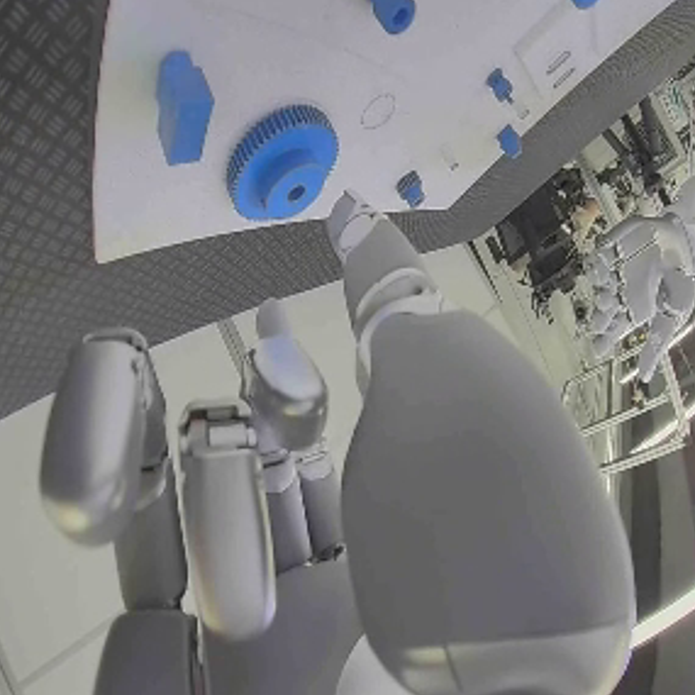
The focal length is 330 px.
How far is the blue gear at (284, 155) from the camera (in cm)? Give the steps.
Actual size ~ 5.5 cm
Edge pixels: (253, 218), (309, 107)
Apparent size = sqrt((309 - 253)**2 + (218 - 107)**2) = 124 px
Distance from the camera = focal length * actual size / apparent size = 330 * 5.5 / 124 = 14.6 cm
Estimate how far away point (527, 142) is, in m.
0.355
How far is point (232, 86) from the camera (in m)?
0.104
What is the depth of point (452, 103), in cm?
20.2
